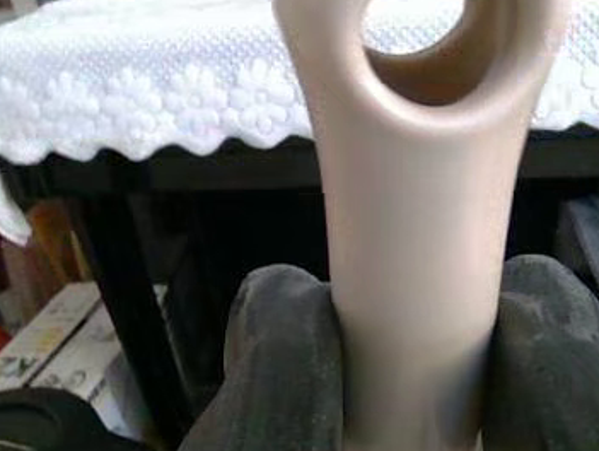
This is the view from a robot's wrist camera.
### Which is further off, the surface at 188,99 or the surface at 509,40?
The surface at 188,99

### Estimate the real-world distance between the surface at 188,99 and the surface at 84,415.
Around 353 millimetres

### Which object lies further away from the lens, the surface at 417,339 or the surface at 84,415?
The surface at 84,415

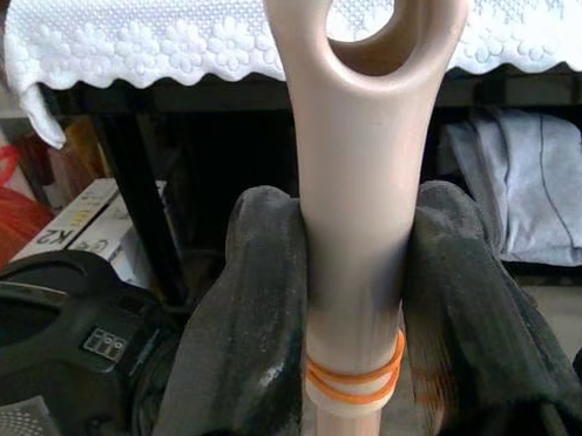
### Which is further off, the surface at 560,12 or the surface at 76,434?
The surface at 76,434

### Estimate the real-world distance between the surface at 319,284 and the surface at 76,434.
Around 677 millimetres

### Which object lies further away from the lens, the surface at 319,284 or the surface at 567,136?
The surface at 567,136

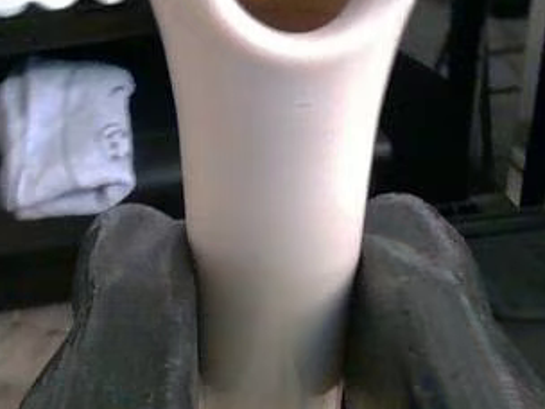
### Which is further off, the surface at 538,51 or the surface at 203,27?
The surface at 538,51

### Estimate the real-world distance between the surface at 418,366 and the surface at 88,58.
Around 947 millimetres

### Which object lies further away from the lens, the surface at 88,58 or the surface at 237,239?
The surface at 88,58

